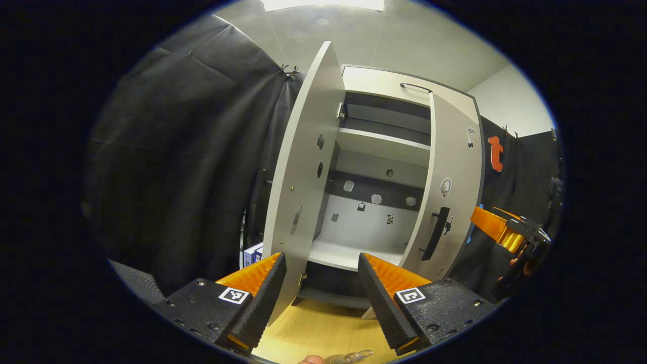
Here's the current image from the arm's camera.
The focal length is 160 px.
Q1. camera to the spot at [198, 252] longer than camera to the spot at [309, 119]?
A1. Yes.

Q2. Along the viewing direction, how far away is the spot at [267, 106] in m? Number only.
A2. 0.733

Q3. How far into the scene is the spot at [411, 226], counting from the camera in m? Number only.
A3. 0.600

